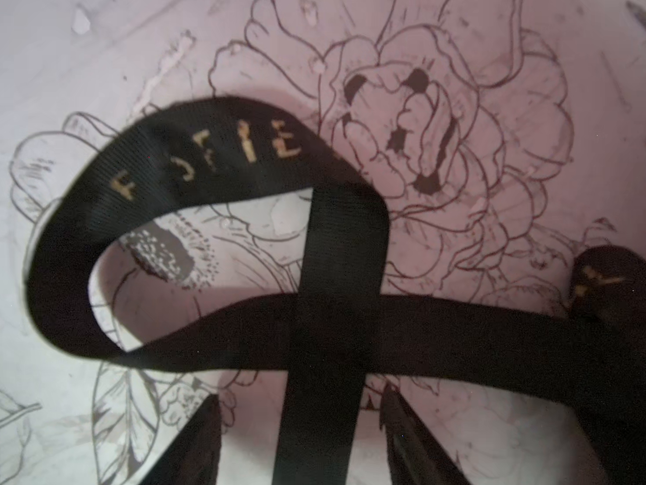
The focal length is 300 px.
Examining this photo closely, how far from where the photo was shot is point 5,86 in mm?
81

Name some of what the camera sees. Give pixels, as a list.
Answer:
- loose ribbon strand [316, 423]

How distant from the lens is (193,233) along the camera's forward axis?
9.0cm

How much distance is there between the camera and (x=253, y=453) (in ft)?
0.325

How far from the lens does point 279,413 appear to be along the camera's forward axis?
98 millimetres

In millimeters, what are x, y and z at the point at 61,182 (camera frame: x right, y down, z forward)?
(-80, -17, 85)

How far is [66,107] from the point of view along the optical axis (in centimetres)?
8.3

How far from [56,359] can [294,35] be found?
4.76 inches

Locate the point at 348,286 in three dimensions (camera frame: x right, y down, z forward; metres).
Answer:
(0.008, 0.013, 0.094)

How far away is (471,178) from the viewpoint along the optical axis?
0.096 meters

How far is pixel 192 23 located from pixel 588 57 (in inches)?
4.67

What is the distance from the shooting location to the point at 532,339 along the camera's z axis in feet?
0.316

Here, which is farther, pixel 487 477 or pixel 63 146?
pixel 487 477

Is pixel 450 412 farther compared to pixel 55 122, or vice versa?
pixel 450 412

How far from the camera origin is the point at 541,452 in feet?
0.354

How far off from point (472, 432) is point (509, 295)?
0.149ft

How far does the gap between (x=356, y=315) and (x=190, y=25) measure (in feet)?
0.313
